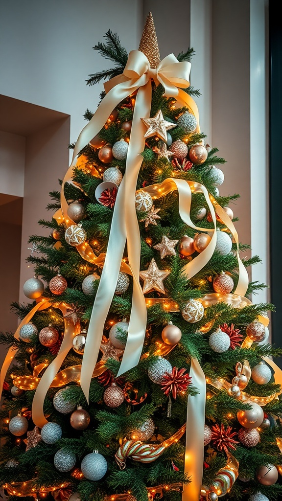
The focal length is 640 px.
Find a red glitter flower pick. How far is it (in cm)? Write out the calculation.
Location: (176, 381)
Opposite edges: (163, 392), (186, 373)
Size in pixels = √((186 − 163)² + (392 − 373)²) = 30 px
Physical size ≈ 8.4 cm
Depth = focal length × physical size / size in pixels = 640 × 8.4 / 30 = 179.2 cm
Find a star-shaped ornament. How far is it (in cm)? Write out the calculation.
Location: (157, 126)
Opposite edges: (141, 119), (176, 126)
Size in pixels = √((176 − 141)² + (126 − 119)²) = 36 px
Physical size ≈ 11.7 cm
Depth = focal length × physical size / size in pixels = 640 × 11.7 / 36 = 208.0 cm
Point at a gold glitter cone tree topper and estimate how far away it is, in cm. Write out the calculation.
Location: (150, 42)
Opposite edges: (149, 12), (152, 67)
Size in pixels = √((152 − 149)² + (67 − 12)²) = 55 px
Physical size ≈ 20.4 cm
Depth = focal length × physical size / size in pixels = 640 × 20.4 / 55 = 237.4 cm
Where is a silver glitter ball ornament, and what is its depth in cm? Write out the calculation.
Location: (94, 466)
Opposite edges: (94, 481), (95, 450)
Size in pixels = √((95 − 94)² + (481 − 450)²) = 31 px
Physical size ≈ 8.7 cm
Depth = focal length × physical size / size in pixels = 640 × 8.7 / 31 = 179.6 cm
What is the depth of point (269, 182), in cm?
300.8
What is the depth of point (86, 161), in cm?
230.6
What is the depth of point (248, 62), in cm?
304.2
